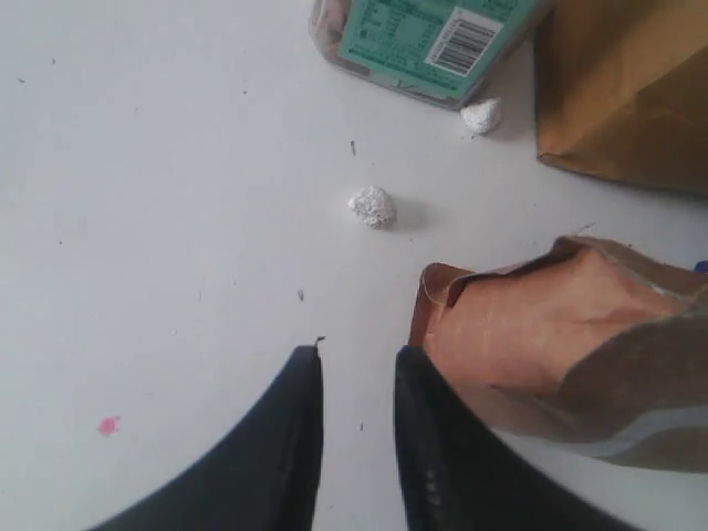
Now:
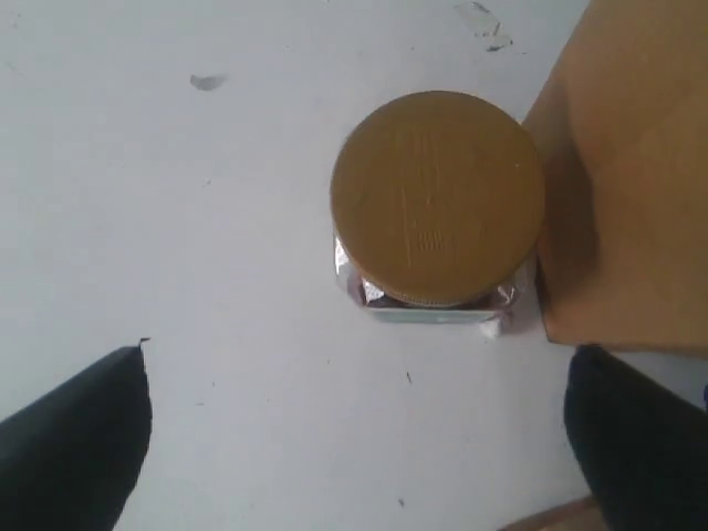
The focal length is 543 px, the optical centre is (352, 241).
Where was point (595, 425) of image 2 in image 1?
on the gripper
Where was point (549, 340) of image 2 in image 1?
[539, 157]
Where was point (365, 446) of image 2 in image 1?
[264, 213]
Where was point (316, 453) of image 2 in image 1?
[185, 201]
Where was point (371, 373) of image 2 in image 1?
[299, 125]
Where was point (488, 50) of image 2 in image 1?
out of view
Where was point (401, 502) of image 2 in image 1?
[296, 301]
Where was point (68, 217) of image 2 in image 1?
out of view
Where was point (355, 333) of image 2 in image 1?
[291, 70]
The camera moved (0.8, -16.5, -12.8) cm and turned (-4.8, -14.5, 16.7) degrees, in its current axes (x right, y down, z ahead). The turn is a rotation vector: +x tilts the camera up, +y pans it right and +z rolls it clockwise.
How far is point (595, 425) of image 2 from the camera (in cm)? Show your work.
Same point in image 1: it moves with the camera, so can't triangulate
Depth: about 10.7 cm
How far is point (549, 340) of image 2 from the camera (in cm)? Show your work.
Same point in image 1: (539, 157)
Lens distortion: small
Corrected for the turn = (539, 157) rotated by (4.8, 14.5, -16.7) degrees = (669, 16)
Disparity in y = 16 - 340 = -324 px
Pixels from centre = 16 - 241 = -225 px
Depth = (focal length * move down - pixels from centre * move ahead) / disparity = (543 * (-16.5) - (-225) * (-12.8)) / (-324) = (-8959.5 - 2880) / (-324) = -11839.5 / (-324) = 36.5 cm
